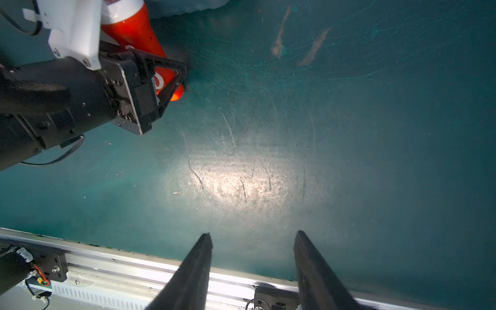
| the red flashlight at (x=134, y=29) forward offset from fingertips along the gripper's axis | 4.9 inches. |
| L/R offset from the fingertips to the red flashlight at (x=134, y=29) | 4.3 inches to the left. |
| up-down alignment to the red flashlight at (x=134, y=29), tool frame | 4.3 inches up. |
